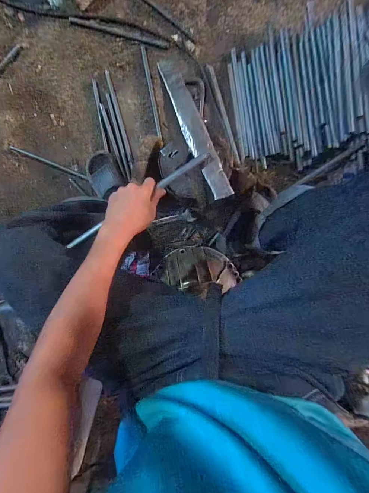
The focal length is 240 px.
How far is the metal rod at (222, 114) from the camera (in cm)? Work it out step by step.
Endpoints: (208, 64), (238, 165)
Actual size ≈ 35.1 cm
Size in the image = √((238 − 208)² + (165 − 64)²) = 105 px
Depth = focal length × actual size ÷ size in the image = 240 × 35.1 ÷ 105 = 80.2 cm
